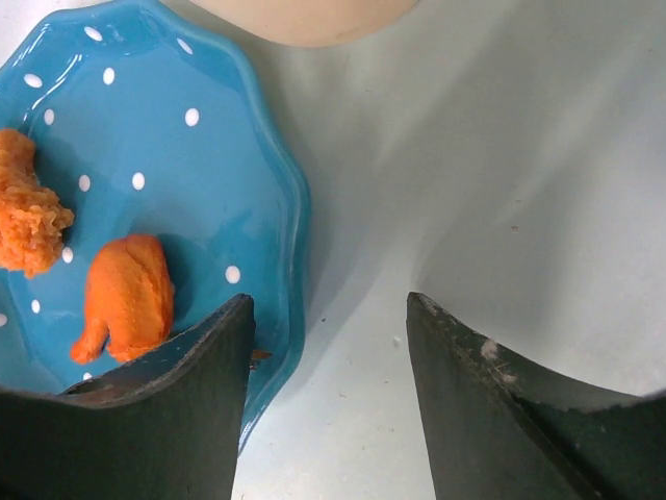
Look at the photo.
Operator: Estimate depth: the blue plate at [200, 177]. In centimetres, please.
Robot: The camera is 18.0 centimetres from the blue plate at [200, 177].
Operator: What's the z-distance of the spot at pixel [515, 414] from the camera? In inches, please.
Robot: Approximately 2.5 inches.
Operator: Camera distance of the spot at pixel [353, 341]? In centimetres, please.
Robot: 16.1 centimetres from the camera.
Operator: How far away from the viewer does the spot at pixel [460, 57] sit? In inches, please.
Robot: I'd say 5.6 inches.
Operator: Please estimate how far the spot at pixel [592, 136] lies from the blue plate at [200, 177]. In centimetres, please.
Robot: About 13.8 centimetres, straight-line.
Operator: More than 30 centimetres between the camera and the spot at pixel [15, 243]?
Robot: no
